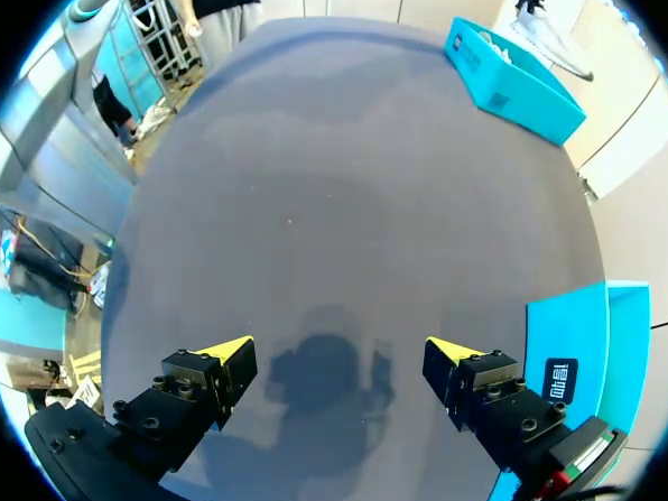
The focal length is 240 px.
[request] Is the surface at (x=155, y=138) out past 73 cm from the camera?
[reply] Nope.
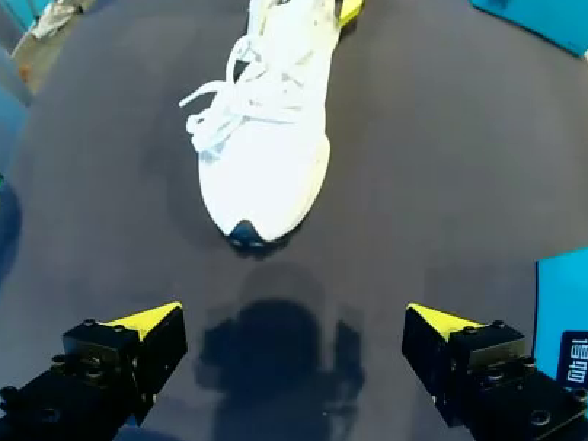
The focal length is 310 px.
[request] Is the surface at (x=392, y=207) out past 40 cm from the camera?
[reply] Nope.
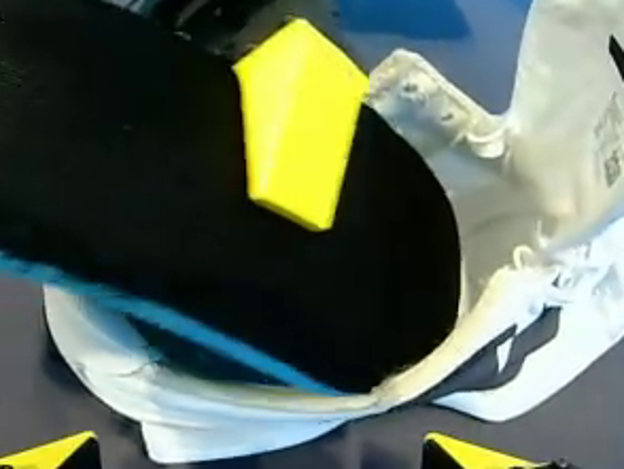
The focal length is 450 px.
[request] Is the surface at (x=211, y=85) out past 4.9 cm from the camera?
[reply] Yep.
